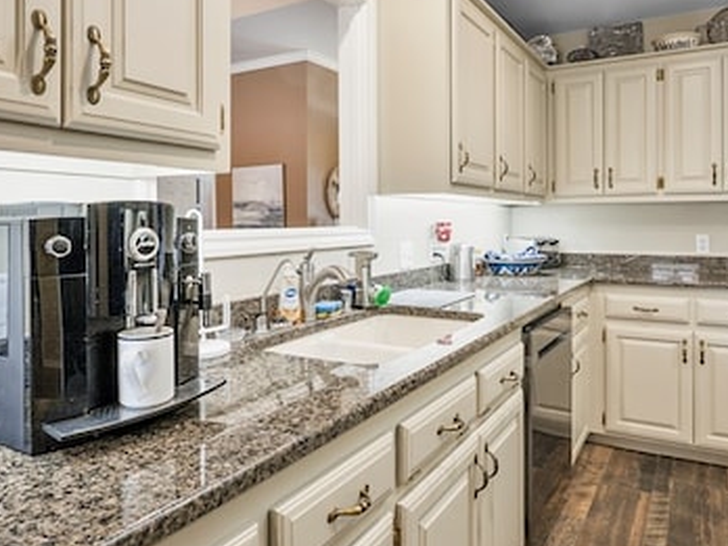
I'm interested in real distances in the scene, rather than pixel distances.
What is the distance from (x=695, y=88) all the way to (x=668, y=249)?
0.96 m

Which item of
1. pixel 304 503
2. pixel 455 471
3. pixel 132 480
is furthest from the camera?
pixel 455 471

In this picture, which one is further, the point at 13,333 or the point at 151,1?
the point at 151,1

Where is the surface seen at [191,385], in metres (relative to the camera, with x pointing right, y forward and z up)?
(-0.30, 1.06, -0.20)

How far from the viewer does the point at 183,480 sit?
2.46 ft

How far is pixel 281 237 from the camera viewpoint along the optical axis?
1.88 metres

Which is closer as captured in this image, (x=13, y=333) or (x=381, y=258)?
(x=13, y=333)

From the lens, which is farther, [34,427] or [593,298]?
[593,298]

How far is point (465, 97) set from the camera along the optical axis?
2299mm

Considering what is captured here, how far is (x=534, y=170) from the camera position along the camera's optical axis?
312 centimetres

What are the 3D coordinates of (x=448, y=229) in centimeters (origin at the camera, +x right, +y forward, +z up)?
(45, 291, 23)

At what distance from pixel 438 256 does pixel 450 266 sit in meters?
0.09

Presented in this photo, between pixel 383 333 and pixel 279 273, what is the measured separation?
1.36ft

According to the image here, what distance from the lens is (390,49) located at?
2259mm

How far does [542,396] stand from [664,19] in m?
2.54

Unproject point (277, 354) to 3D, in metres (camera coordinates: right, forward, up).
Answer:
(-0.21, 1.44, -0.20)

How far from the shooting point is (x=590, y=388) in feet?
9.86

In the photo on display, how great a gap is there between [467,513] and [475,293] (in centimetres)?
112

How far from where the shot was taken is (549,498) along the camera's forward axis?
236cm

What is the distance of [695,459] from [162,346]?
117 inches

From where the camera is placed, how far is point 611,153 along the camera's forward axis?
3.21 m

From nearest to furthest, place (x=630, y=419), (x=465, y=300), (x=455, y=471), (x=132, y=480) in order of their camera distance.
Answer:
(x=132, y=480)
(x=455, y=471)
(x=465, y=300)
(x=630, y=419)

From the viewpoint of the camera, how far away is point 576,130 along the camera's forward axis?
3298mm
